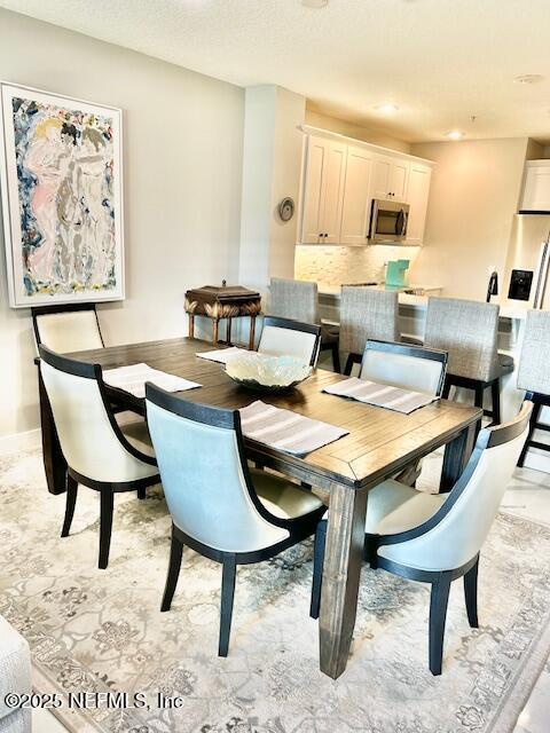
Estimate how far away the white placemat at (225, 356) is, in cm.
297.4
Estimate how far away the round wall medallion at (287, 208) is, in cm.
468.0
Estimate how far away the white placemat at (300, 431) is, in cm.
192.5
